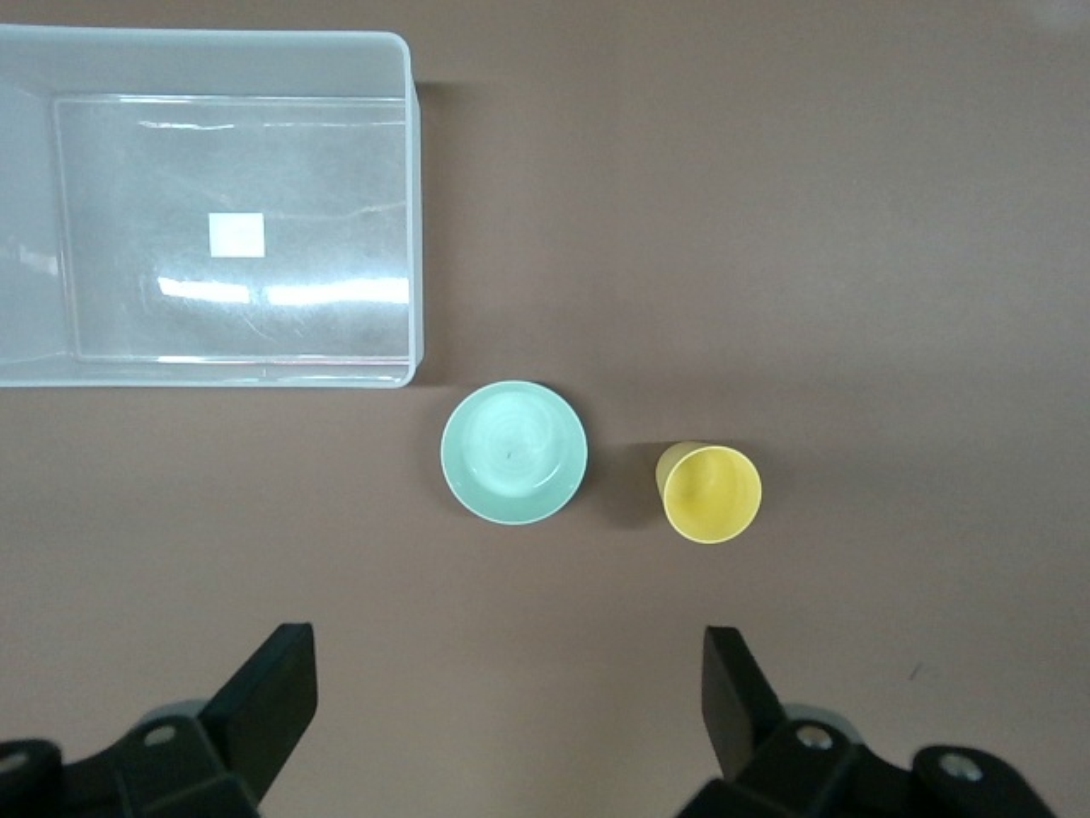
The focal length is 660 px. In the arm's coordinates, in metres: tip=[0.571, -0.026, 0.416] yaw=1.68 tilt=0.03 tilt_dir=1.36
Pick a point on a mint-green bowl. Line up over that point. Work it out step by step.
Mint-green bowl: pixel (516, 454)
Going straight down, the gripper lands at: (525, 441)
Offset right in the picture ≈ -0.008 m
Offset up in the picture ≈ -0.011 m
Picture right, in the arm's axes = (cos(yaw), sin(yaw)) = (cos(1.68), sin(1.68)) = (-0.109, 0.994)
Picture up, in the arm's axes = (-sin(yaw), cos(yaw)) = (-0.994, -0.109)
Move = offset right × picture right + offset up × picture up = -0.008 × (-0.109, 0.994) + (-0.011) × (-0.994, -0.109) = (0.012, -0.007) m
Goal = tip + move = (0.571, -0.026) + (0.012, -0.007) = (0.583, -0.033) m
Length of the move = √(0.012² + (-0.007)²) = 0.014 m
Already lined up (within 0.02 m)? 0.014 < 0.02, so yes
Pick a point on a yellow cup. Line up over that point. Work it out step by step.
Yellow cup: pixel (711, 493)
Going straight down, the gripper lands at: (525, 441)
Offset right in the picture ≈ 0.160 m
Offset up in the picture ≈ -0.047 m
Picture right, in the arm's axes = (cos(yaw), sin(yaw)) = (cos(1.68), sin(1.68)) = (-0.109, 0.994)
Picture up, in the arm's axes = (-sin(yaw), cos(yaw)) = (-0.994, -0.109)
Move = offset right × picture right + offset up × picture up = 0.160 × (-0.109, 0.994) + (-0.047) × (-0.994, -0.109) = (0.029, 0.164) m
Goal = tip + move = (0.571, -0.026) + (0.029, 0.164) = (0.600, 0.138) m
Length of the move = √(0.029² + 0.164²) = 0.167 m
Already lined up (within 0.02 m)? 0.167 ≥ 0.02, so no
